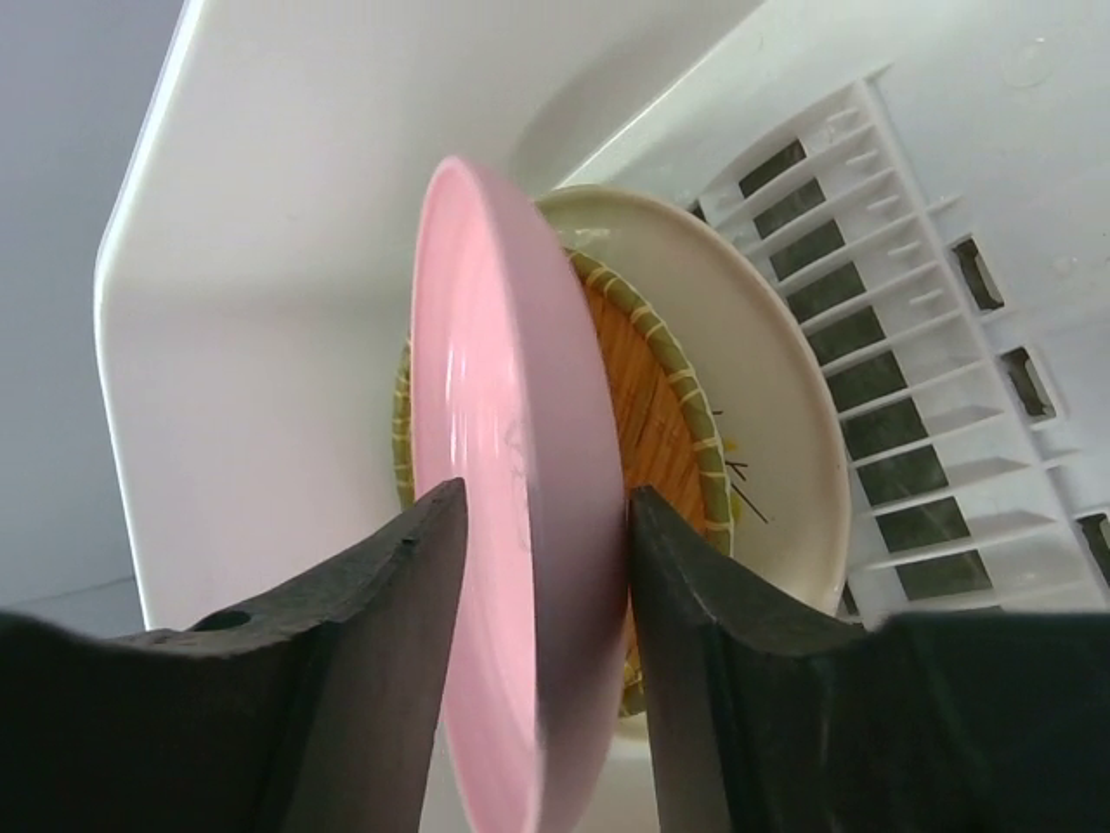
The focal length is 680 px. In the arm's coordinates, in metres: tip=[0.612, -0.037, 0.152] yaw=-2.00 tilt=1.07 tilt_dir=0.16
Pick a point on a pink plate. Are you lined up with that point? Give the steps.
Pink plate: pixel (557, 438)
Going straight down, the gripper lands at: (713, 468)
Offset right in the picture ≈ 0.021 m, after correcting for the viewing angle (in raw pixels, the point is left of the landing spot)
Offset up in the picture ≈ 0.015 m
Picture right, in the arm's axes = (cos(yaw), sin(yaw)) = (cos(-2.00), sin(-2.00)) = (-0.416, -0.909)
Picture up, in the arm's axes = (-sin(yaw), cos(yaw)) = (0.909, -0.416)
Move = offset right × picture right + offset up × picture up = 0.021 × (-0.416, -0.909) + 0.015 × (0.909, -0.416) = (0.005, -0.025) m
Goal = tip + move = (0.612, -0.037) + (0.005, -0.025) = (0.617, -0.062) m
Length of the move = √(0.005² + (-0.025)²) = 0.025 m
Lined up (within 0.02 m)? 0.025 ≥ 0.02, so no
